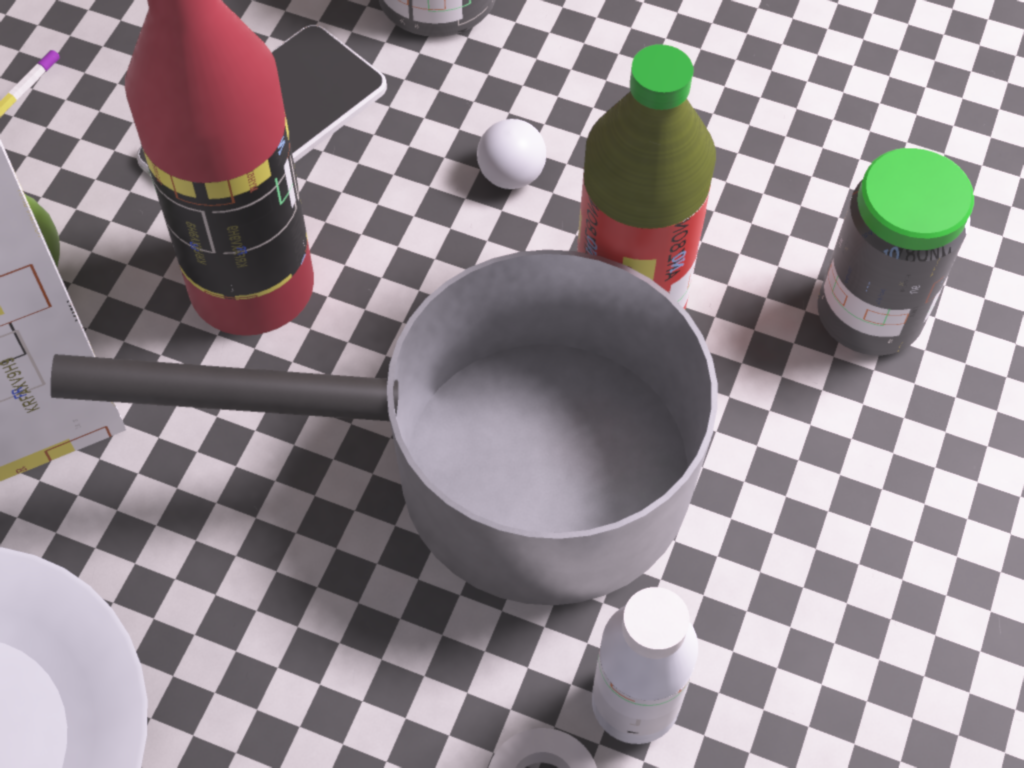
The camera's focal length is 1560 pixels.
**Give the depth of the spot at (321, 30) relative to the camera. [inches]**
about 40.6 inches

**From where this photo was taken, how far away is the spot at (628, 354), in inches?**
about 35.4 inches

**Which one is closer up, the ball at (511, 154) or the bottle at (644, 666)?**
the bottle

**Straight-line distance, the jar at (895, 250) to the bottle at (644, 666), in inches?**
about 10.6 inches

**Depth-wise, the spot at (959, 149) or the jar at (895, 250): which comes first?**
the jar at (895, 250)

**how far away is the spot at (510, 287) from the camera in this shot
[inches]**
about 33.9 inches

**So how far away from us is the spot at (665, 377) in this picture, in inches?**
about 34.7 inches

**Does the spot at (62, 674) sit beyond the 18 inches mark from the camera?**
yes

